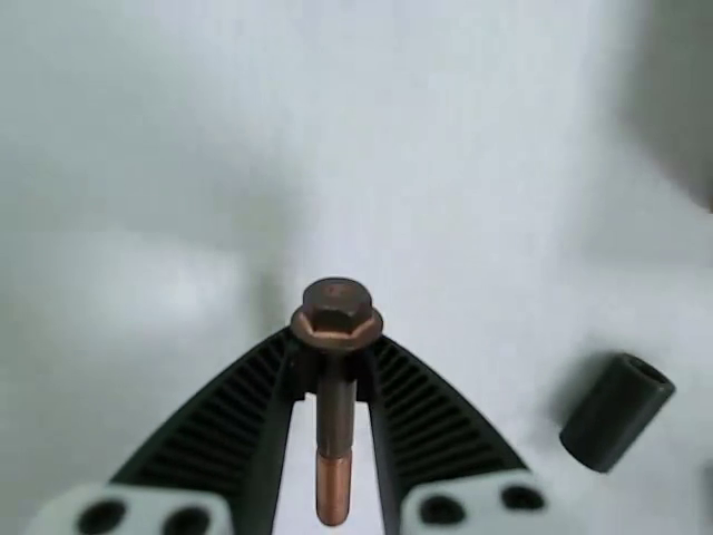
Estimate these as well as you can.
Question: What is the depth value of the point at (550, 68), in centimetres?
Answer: The point at (550, 68) sits 12.5 centimetres from the camera.

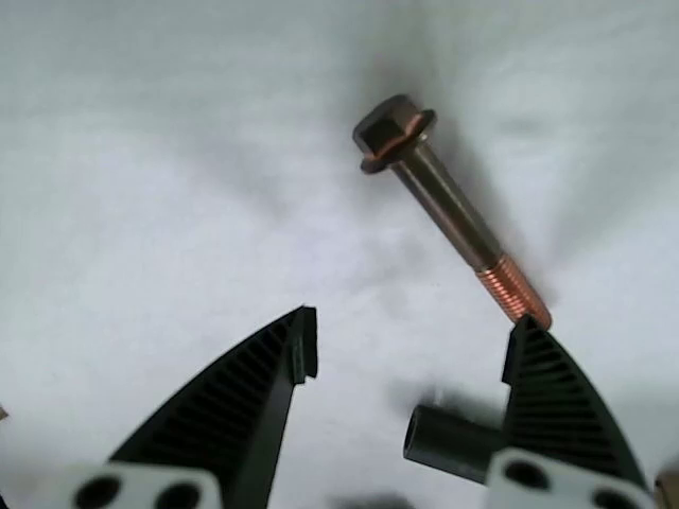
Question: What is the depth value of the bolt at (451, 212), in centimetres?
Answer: The bolt at (451, 212) sits 11.7 centimetres from the camera.

